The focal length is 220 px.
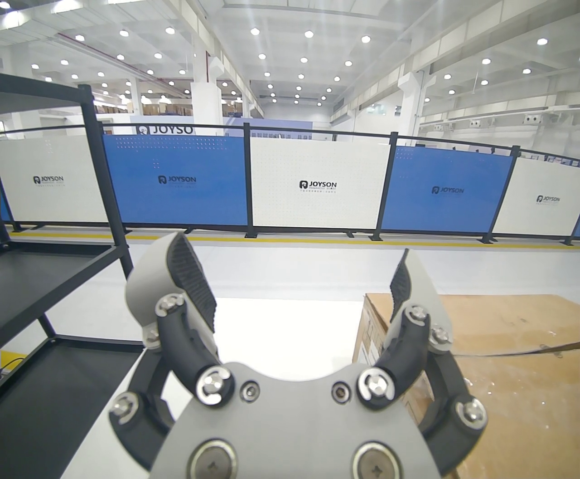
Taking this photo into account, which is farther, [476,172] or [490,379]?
[476,172]

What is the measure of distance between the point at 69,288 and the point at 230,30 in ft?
20.482

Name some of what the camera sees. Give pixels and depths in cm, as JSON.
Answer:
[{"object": "box", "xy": [498, 326], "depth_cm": 22.8}]

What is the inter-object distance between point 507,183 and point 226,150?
10.025 ft

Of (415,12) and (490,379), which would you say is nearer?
(490,379)

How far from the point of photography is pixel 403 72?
498.0cm

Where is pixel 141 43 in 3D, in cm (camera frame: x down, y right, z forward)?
(-407.1, -321.0, 412.8)

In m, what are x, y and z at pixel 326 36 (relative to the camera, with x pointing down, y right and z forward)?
(-4.551, 0.673, 4.611)

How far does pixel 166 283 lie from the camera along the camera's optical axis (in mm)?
79

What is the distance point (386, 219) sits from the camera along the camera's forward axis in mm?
2493

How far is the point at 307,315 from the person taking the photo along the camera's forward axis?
0.487 meters

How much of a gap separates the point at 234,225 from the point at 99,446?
228.6cm

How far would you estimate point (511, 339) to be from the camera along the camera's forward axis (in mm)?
208

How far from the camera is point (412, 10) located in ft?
12.383

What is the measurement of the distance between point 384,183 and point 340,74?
514.6 centimetres

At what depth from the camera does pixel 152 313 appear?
7.7 cm

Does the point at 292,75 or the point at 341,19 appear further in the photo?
the point at 292,75

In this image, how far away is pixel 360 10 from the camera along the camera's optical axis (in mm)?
3917
